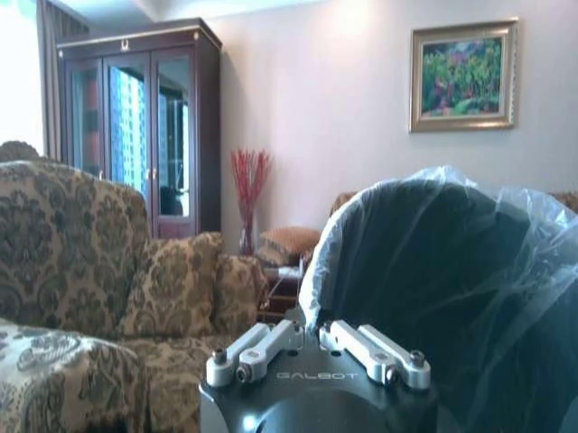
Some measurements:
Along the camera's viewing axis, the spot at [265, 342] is 0.5 feet out.
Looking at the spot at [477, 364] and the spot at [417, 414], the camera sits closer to the spot at [417, 414].
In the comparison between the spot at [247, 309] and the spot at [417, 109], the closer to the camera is the spot at [247, 309].
